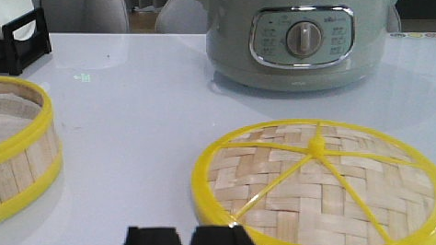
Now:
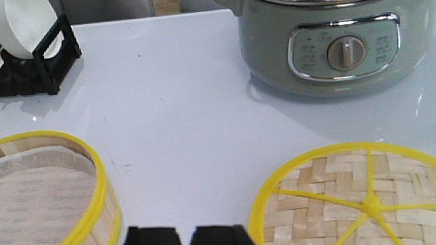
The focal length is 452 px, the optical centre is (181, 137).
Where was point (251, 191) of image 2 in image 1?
[200, 153]
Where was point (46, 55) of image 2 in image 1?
[16, 36]
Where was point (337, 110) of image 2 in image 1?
[292, 104]
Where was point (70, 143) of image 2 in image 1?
[22, 89]
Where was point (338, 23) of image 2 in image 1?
[298, 8]
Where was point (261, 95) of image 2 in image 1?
[222, 89]
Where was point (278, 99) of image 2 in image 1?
[237, 93]
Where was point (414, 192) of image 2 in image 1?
[359, 147]
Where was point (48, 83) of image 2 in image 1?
[12, 61]
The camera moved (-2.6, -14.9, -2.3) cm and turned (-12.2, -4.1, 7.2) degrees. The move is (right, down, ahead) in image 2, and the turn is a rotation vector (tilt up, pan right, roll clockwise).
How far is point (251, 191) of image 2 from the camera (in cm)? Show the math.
In image 1: (200, 153)
Lens distortion: small
Without the rotation = (200, 153) rotated by (12.2, 4.1, -7.2) degrees = (229, 51)
Parallax in y = 51 − 191 = -140 px
Pixels from centre = 51 − 137 = -86 px
Depth = (focal length × move down − pixels from centre × move ahead) / parallax = (452 × (-14.9) − (-86) × (-2.3)) / (-140) = (-6734.8 − 197.8) / (-140) = -6932.6 / (-140) = 49.5 cm
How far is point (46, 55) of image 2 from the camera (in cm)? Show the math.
In image 1: (16, 36)
Lens distortion: small
Without the rotation = (16, 36) rotated by (12.2, 4.1, -7.2) degrees = (24, -46)
Parallax in y = -46 − 55 = -101 px
Pixels from centre = -46 − 137 = -183 px
Depth = (focal length × move down − pixels from centre × move ahead) / parallax = (452 × (-14.9) − (-183) × (-2.3)) / (-101) = (-6734.8 − 420.9) / (-101) = -7155.7 / (-101) = 70.8 cm
